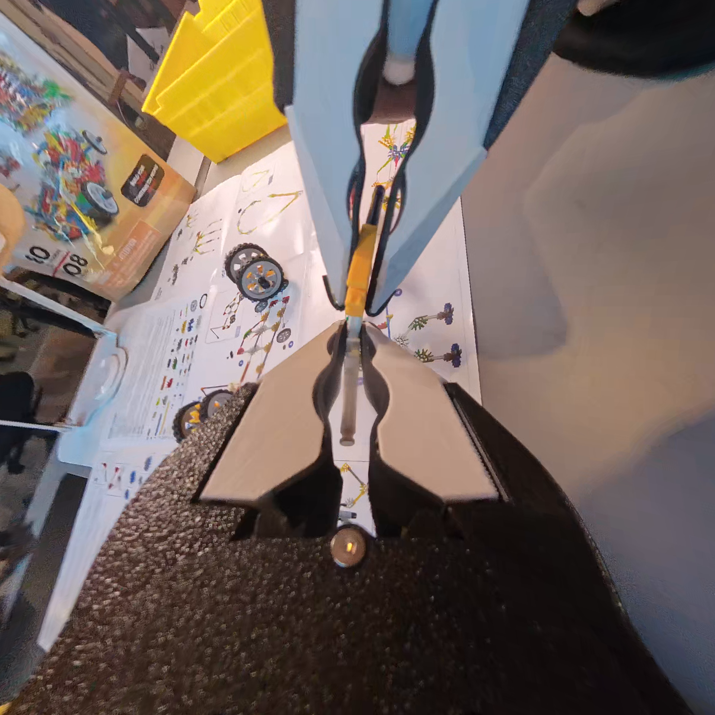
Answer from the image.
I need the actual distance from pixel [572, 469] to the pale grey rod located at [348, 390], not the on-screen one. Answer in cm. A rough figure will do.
12 centimetres
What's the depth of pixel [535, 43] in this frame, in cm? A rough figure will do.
9 centimetres
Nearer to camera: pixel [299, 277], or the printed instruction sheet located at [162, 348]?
Pixel [299, 277]
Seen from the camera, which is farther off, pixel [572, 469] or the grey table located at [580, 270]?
The grey table located at [580, 270]
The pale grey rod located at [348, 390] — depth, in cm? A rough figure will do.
12 centimetres
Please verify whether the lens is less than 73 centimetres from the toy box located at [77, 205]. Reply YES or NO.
YES
